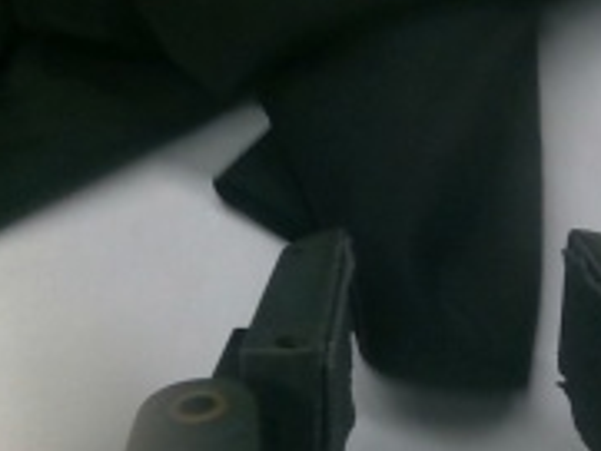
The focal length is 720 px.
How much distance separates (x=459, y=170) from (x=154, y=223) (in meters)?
0.064

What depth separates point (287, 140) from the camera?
0.454 feet

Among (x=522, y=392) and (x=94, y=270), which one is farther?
(x=94, y=270)

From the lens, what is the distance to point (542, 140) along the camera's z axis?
0.145 metres

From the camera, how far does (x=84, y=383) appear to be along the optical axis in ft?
0.438

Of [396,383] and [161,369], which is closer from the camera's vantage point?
[396,383]

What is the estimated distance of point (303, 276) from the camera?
86 millimetres

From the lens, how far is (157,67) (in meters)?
0.165

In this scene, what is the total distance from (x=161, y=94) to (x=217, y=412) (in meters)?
0.104

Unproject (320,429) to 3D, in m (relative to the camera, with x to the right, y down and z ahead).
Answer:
(0.002, 0.020, 0.070)

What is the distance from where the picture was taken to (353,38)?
0.506 feet

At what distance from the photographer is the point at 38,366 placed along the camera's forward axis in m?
0.137

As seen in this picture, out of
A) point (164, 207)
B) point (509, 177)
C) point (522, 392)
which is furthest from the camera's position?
point (164, 207)

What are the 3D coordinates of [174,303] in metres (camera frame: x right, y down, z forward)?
(-0.023, 0.015, 0.140)

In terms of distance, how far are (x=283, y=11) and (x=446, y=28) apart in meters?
0.034

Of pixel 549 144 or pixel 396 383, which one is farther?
pixel 549 144

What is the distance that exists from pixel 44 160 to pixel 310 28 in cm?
6.1

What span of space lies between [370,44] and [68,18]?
0.070 meters

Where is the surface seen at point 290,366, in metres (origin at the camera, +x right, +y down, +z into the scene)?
(-0.001, 0.014, 0.070)

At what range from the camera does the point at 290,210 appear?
13.0cm

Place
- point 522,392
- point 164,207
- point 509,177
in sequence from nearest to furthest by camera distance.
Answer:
point 522,392 < point 509,177 < point 164,207

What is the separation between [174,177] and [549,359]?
8.7 centimetres

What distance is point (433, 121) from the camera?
129 mm
